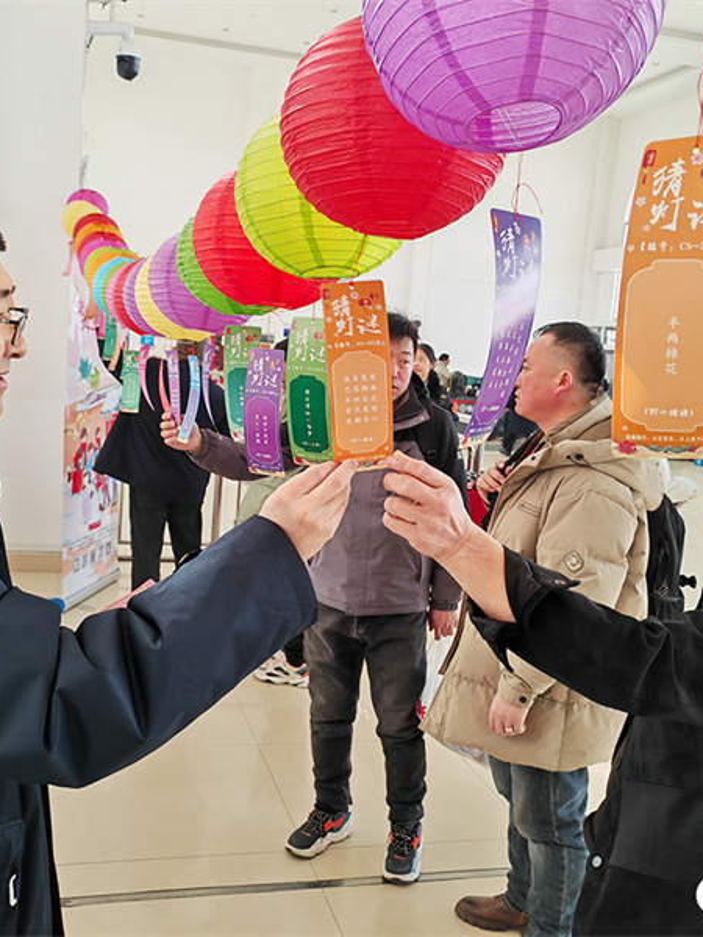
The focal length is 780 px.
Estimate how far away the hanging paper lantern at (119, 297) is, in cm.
293.0
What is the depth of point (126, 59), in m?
4.922
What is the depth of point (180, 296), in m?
2.332
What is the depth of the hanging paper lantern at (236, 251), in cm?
184.1
